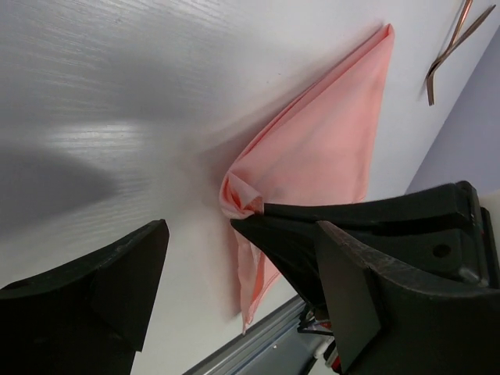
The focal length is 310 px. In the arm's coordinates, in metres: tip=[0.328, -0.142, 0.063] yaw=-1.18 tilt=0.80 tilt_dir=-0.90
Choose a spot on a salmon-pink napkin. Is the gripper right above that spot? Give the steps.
Salmon-pink napkin: pixel (309, 159)
Going straight down, the gripper lands at: (177, 178)
Gap right in the picture ~ 0.131 m
Gap up in the picture ~ -0.047 m, ignoring height (the point only appears above the landing spot because of the viewpoint)
Picture right, in the arm's axes = (cos(yaw), sin(yaw)) = (cos(-1.18), sin(-1.18)) = (0.381, -0.925)
Picture up, in the arm's axes = (-sin(yaw), cos(yaw)) = (0.925, 0.381)
Move = gap right * picture right + gap up * picture up = 0.131 * (0.381, -0.925) + (-0.047) * (0.925, 0.381) = (0.006, -0.139) m
New position = tip + move = (0.328, -0.142) + (0.006, -0.139) = (0.334, -0.281) m
Distance to move = sqrt(0.006**2 + (-0.139)**2) = 0.139 m
Lined up (within 0.02 m)? 0.139 >= 0.02, so no
